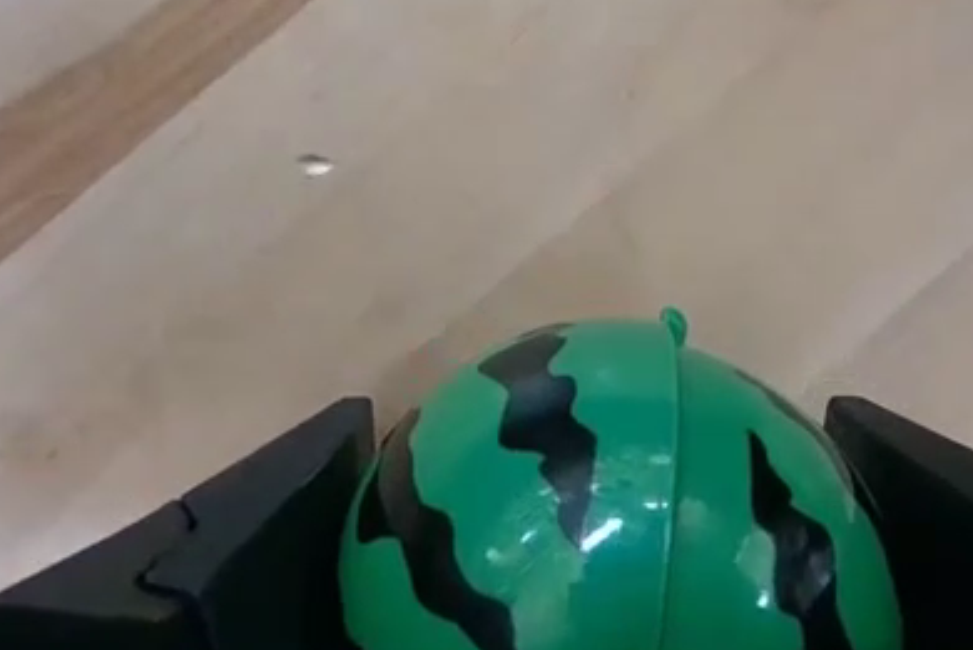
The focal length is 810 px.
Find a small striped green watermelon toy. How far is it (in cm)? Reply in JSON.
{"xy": [618, 576], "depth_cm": 6.7}
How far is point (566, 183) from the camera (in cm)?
11.2
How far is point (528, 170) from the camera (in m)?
0.111
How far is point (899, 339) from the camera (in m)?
0.126
